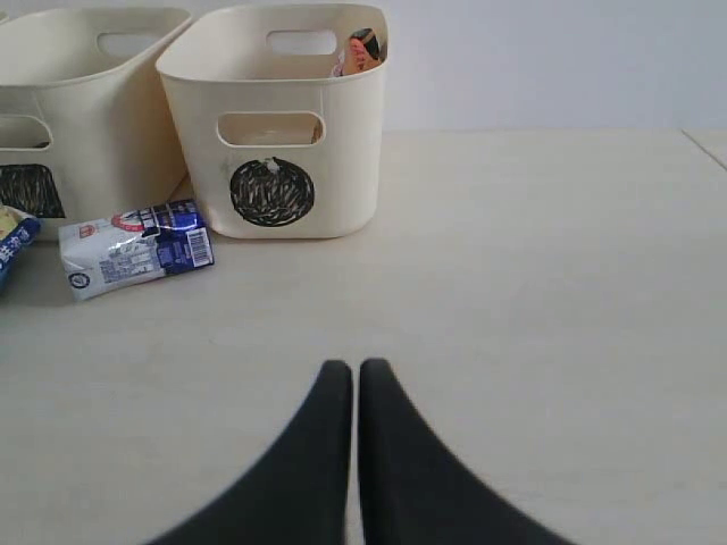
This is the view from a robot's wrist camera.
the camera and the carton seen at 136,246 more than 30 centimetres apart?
Yes.

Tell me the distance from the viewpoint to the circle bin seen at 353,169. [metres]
0.452 metres.

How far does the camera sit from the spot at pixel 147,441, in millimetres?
322 millimetres.

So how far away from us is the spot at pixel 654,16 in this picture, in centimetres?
59.6 centimetres.

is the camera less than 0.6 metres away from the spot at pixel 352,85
Yes.

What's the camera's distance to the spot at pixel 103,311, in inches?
16.5 inches.

